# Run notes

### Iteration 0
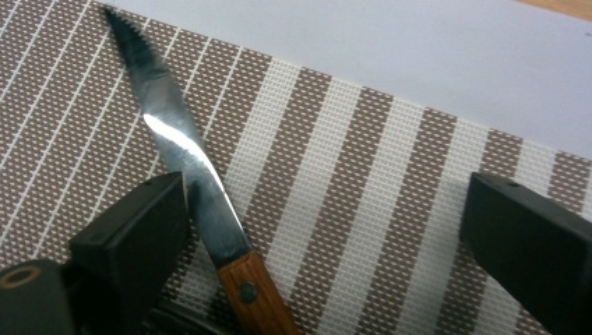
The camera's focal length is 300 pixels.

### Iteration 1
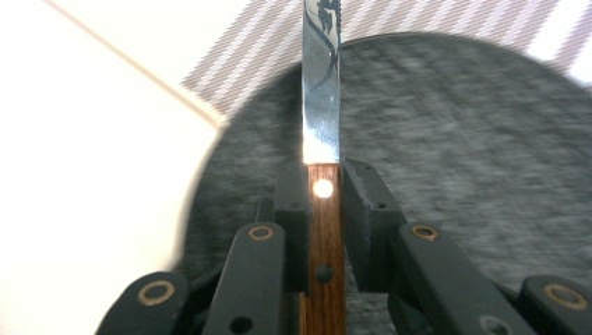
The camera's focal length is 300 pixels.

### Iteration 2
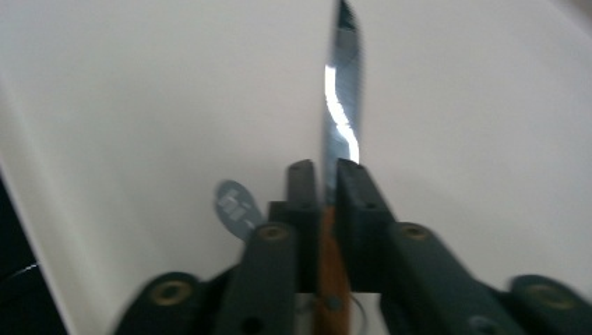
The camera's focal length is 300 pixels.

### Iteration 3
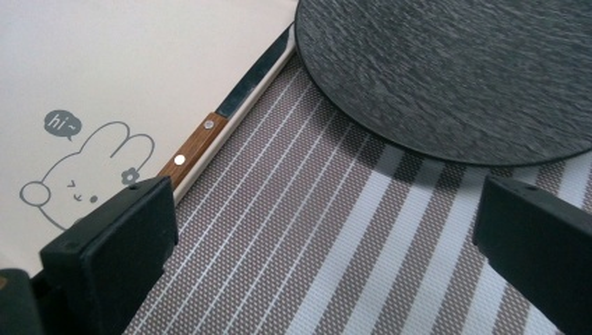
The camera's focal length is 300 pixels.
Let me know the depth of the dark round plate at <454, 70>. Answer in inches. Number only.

7.4

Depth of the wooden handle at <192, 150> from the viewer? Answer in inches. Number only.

6.8

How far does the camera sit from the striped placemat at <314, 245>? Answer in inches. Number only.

6.2

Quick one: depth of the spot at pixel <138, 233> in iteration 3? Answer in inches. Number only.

2.8

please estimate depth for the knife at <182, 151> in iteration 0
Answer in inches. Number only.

4.1

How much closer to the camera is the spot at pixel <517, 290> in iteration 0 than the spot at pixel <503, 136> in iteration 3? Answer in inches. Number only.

3.6

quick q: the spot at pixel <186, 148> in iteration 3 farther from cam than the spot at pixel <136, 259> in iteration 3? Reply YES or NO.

YES.

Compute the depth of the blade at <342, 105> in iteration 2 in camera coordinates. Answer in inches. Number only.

5.6

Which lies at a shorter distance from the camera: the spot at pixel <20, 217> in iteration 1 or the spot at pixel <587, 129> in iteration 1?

spot at pixel <587, 129> in iteration 1

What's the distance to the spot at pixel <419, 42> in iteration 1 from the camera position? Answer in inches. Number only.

5.8

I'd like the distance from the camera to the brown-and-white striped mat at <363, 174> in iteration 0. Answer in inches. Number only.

4.0

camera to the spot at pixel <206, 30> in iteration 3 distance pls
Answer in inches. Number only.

9.3

